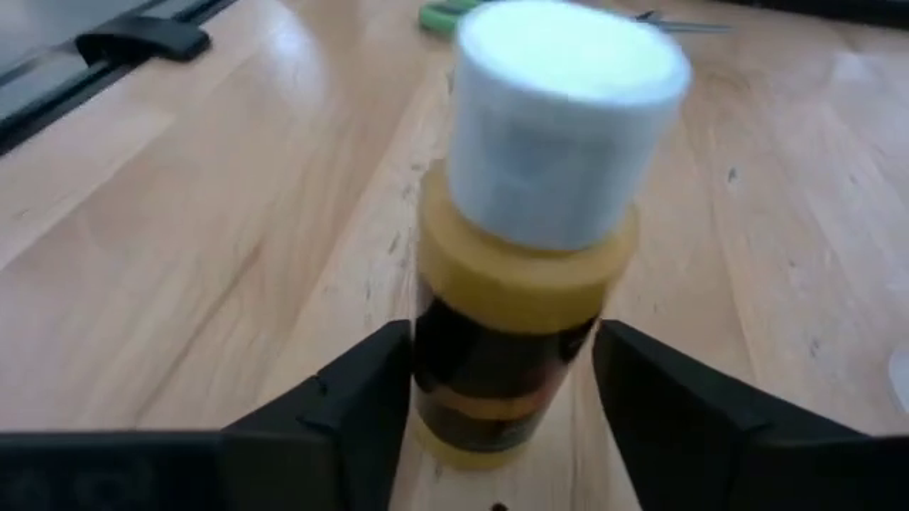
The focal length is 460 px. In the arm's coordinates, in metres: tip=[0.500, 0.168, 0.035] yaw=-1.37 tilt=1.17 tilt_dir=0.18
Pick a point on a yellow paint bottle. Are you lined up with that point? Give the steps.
Yellow paint bottle: at (524, 243)
Spot straight below the gripper: (489, 393)
Gap right in the image: about -0.005 m (as if seen from straight overhead; perspective puts the point's pixel right of the landing spot)
Gap up in the image: about -0.024 m (as if seen from straight overhead; perspective puts the point's pixel above the landing spot)
Image right, in the arm's axes = (cos(yaw), sin(yaw)) = (cos(-1.37), sin(-1.37)) = (0.199, -0.980)
Image up, in the arm's axes = (-sin(yaw), cos(yaw)) = (0.980, 0.199)
Move = gap right * image right + gap up * image up = -0.005 * (0.199, -0.980) + (-0.024) * (0.980, 0.199) = (-0.025, 0.000) m
Goal = tip + move = (0.500, 0.168) + (-0.025, 0.000) = (0.475, 0.168) m
Distance to move = sqrt((-0.025)^2 + 0.000^2) = 0.025 m
Lined up (within 0.02 m)? 0.025 >= 0.02, so no
